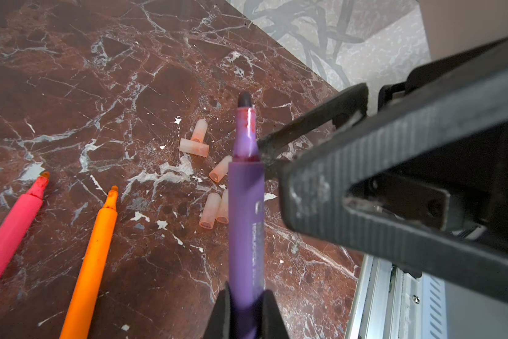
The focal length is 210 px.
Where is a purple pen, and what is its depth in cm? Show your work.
Location: (245, 167)
Edges: (228, 230), (263, 230)
Apparent span = 263 - 228 = 35 px
Real span ≈ 1.4 cm
Depth = focal length * real span / apparent span = 210 * 1.4 / 35 = 8.4 cm
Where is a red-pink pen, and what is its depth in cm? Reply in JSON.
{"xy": [3, 240], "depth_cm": 15.3}
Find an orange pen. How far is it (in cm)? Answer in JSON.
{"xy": [79, 314], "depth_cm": 14.8}
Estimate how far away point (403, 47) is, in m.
0.479
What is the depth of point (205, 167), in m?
0.266
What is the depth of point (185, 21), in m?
0.428
